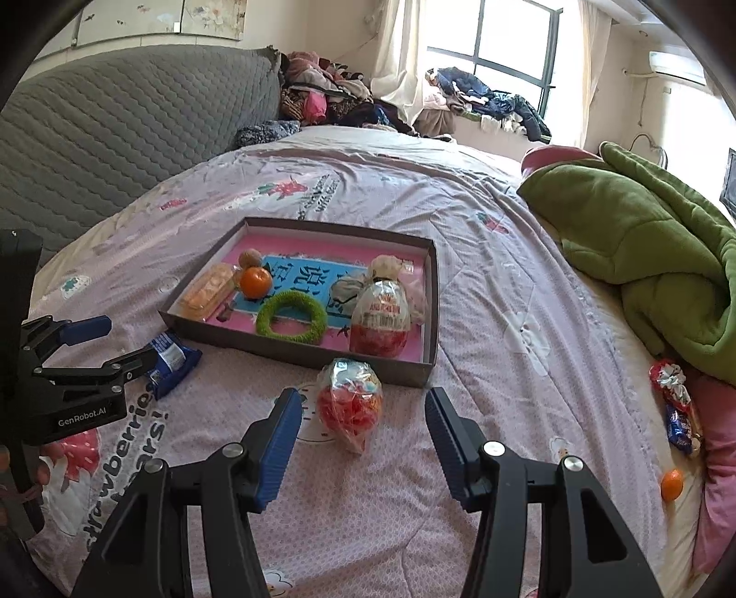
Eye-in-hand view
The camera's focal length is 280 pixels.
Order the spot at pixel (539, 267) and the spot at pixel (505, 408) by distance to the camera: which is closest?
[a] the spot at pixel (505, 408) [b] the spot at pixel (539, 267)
a
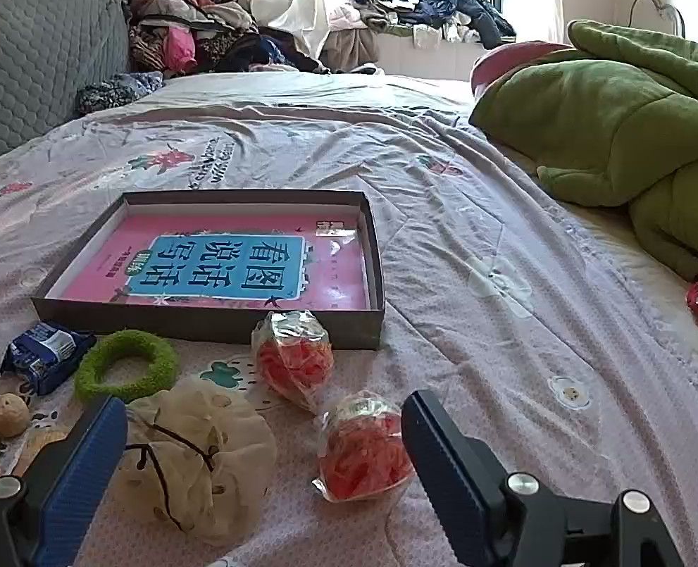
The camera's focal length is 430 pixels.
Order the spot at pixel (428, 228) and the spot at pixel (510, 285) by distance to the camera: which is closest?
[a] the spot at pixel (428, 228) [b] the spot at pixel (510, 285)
b
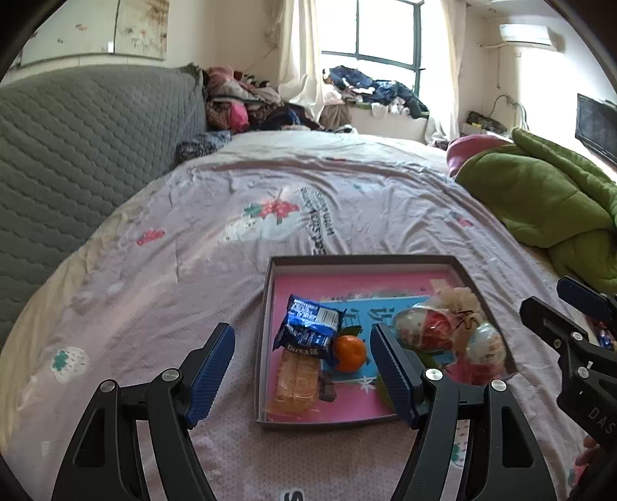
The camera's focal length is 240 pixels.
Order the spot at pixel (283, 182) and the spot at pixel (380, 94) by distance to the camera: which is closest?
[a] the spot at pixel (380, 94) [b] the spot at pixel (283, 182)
b
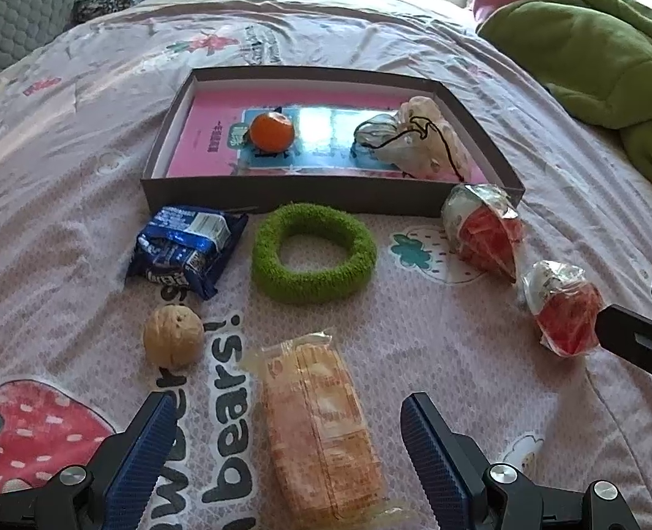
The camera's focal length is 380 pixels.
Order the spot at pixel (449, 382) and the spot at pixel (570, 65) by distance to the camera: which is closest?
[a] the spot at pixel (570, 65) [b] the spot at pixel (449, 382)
b
